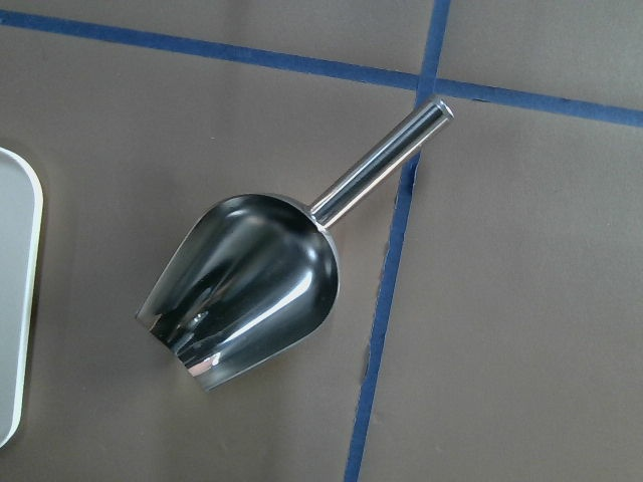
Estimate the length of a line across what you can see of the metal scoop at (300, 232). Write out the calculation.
Physical span: about 23.9 cm
Opposite edges: (174, 352), (441, 100)
Span in the image = sqrt((441 - 174)^2 + (352 - 100)^2) = 367 px
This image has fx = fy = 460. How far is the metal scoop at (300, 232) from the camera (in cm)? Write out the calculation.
Depth = focal length * physical span / span in the image = 460 * 23.9 / 367 = 30.0 cm
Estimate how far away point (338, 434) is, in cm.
33.1
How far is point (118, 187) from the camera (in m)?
0.321
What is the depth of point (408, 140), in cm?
25.5
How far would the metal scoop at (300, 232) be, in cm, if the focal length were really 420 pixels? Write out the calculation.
Depth = focal length * physical span / span in the image = 420 * 23.9 / 367 = 27.4 cm
